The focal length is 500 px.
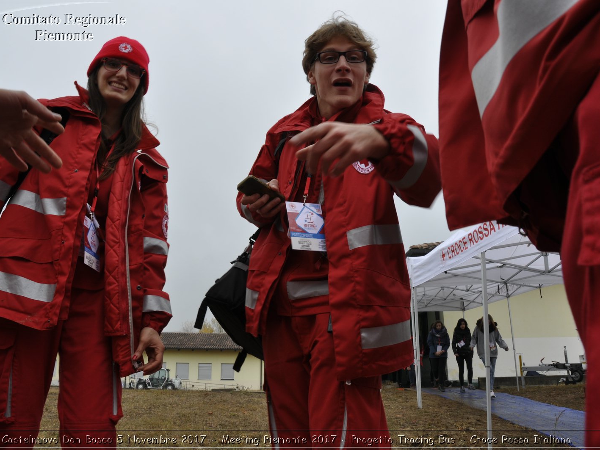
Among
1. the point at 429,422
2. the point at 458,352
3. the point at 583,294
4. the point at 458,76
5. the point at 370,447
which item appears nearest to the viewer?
the point at 583,294

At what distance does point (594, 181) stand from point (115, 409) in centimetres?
202

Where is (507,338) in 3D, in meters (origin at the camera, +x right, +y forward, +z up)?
(10.23, 25.16, -5.58)

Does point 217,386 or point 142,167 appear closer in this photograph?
point 142,167

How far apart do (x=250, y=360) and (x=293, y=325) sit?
4048 cm

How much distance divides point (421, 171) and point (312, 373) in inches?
34.5

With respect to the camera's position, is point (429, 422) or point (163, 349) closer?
point (163, 349)

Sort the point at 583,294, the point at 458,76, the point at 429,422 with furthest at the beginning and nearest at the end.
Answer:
1. the point at 429,422
2. the point at 458,76
3. the point at 583,294

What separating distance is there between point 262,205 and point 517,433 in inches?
251

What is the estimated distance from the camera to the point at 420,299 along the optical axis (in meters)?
18.8

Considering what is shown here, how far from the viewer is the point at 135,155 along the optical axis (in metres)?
2.49

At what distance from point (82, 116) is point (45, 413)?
5.97 m

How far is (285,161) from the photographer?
2.40 metres

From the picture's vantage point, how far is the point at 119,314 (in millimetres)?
2178

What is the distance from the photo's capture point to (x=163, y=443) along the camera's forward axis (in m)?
4.66

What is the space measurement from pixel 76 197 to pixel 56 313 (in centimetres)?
51

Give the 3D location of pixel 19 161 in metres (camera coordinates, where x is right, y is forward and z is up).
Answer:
(-0.89, 1.58, 0.20)

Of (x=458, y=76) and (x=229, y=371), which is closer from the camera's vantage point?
(x=458, y=76)

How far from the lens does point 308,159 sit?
1451 mm

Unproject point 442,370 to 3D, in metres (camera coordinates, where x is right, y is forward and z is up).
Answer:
(4.35, 15.52, -4.43)

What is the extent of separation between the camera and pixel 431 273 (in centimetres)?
778

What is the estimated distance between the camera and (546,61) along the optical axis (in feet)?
2.89

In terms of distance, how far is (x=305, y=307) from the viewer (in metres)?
2.06
